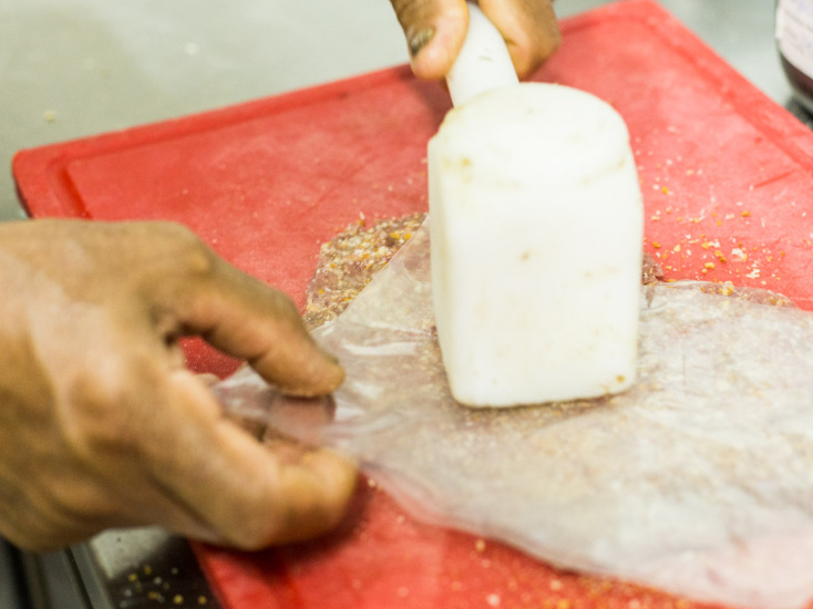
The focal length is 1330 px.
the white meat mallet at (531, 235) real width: 7.9 cm
